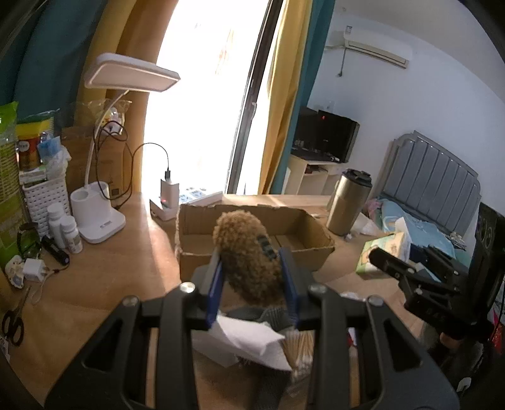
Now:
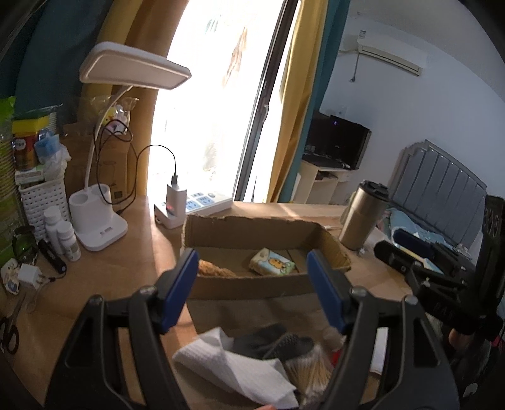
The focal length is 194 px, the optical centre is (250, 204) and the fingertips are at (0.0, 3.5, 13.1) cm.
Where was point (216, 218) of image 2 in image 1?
[207, 207]
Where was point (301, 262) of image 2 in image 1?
[287, 247]
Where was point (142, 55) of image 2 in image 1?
[137, 63]
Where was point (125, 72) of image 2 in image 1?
[123, 79]
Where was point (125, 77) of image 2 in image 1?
[123, 82]
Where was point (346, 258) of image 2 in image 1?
[330, 239]
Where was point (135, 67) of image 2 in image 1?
[132, 74]
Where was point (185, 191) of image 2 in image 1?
[178, 184]
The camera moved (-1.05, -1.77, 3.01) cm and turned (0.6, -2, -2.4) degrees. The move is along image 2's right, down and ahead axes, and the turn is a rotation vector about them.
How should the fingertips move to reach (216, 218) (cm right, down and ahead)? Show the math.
Match in image 1: (207, 207)
Lens distortion: small
With the camera's turn undone = (207, 207) rotated by (-0.6, 2, 2.4) degrees = (214, 207)
Disparity in y = 207 − 218 = -11 px
Pixels from centre = 207 − 204 = 3 px
Depth = (focal length × move down − pixels from centre × move ahead) / disparity = (194 × (-1.77) − 3 × 3.01) / (-11) = (-343.38 − 9.03) / (-11) = -352.41 / (-11) = 32.0 cm
Right of the camera ≈ -5.7 cm
Down from the camera ≈ 2.5 cm
Offset = (right, down, depth) − fingertips = (-5.7, 2.5, 32.0) − (0.0, 3.5, 13.1) = (-5.7, -1.0, 18.9) cm
Would the fingertips close on that exact spot? no
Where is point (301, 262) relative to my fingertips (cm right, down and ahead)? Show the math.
Match in image 1: (287, 247)
Lens distortion: too large to triangulate
Depth by eye ≈ 35.9 cm
Right of the camera ≈ 9.8 cm
Down from the camera ≈ 11.4 cm
Offset = (right, down, depth) − fingertips = (9.8, 11.4, 35.9) − (0.0, 3.5, 13.1) = (9.8, 7.9, 22.8) cm
Would the fingertips close on that exact spot? no
